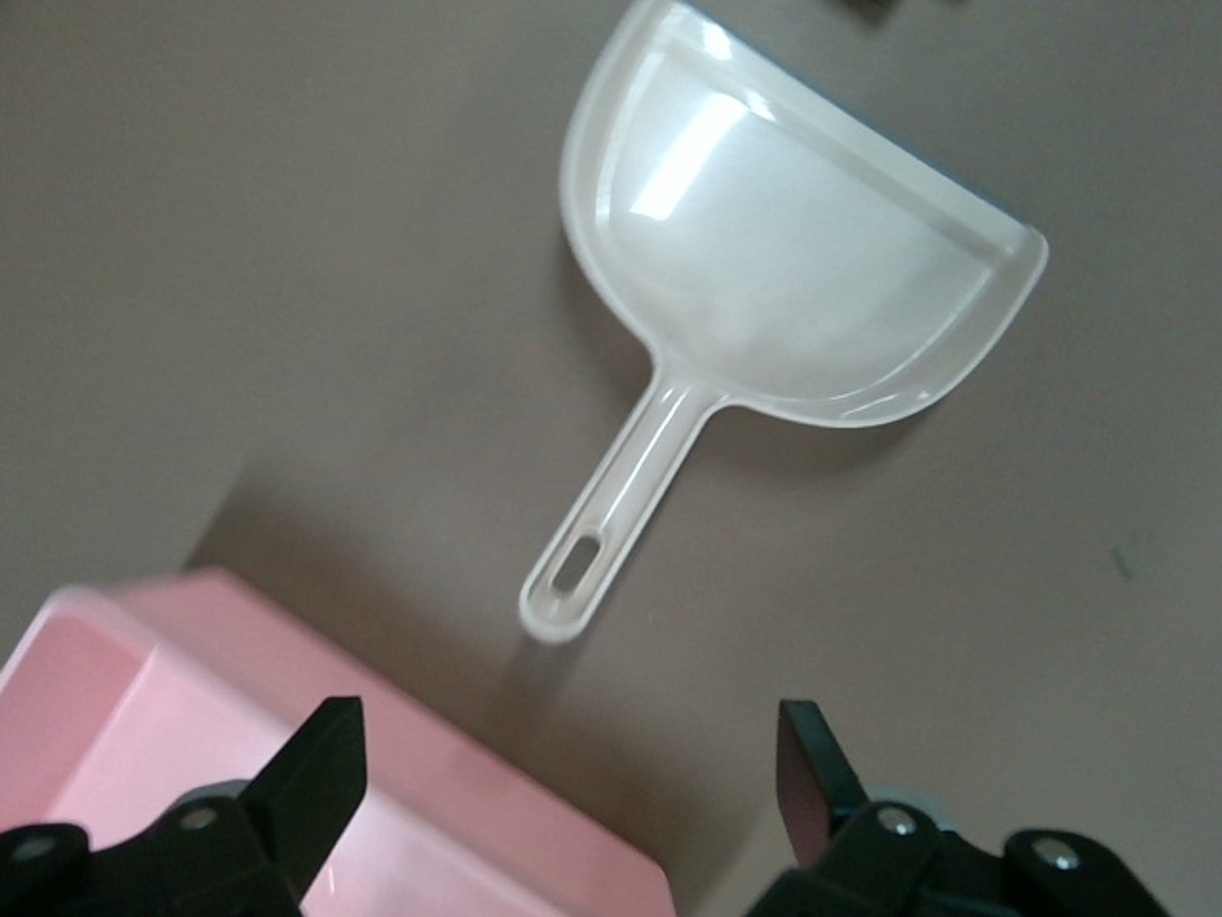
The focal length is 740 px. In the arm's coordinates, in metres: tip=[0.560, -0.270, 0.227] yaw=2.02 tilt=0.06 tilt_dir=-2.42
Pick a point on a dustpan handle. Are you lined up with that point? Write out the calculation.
Dustpan handle: at (579, 564)
Where the gripper would land: (603, 583)
Offset right in the picture ≈ -0.013 m
Offset up in the picture ≈ 0.007 m
Picture right, in the arm's axes = (cos(yaw), sin(yaw)) = (cos(2.02), sin(2.02)) = (-0.434, 0.901)
Picture up, in the arm's axes = (-sin(yaw), cos(yaw)) = (-0.901, -0.434)
Move = offset right × picture right + offset up × picture up = -0.013 × (-0.434, 0.901) + 0.007 × (-0.901, -0.434) = (-0.001, -0.015) m
Target = tip + move = (0.560, -0.270) + (-0.001, -0.015) = (0.559, -0.285) m
Length of the move = √((-0.001)² + (-0.015)²) = 0.015 m
Lined up (within 0.02 m)? 0.015 < 0.02, so yes
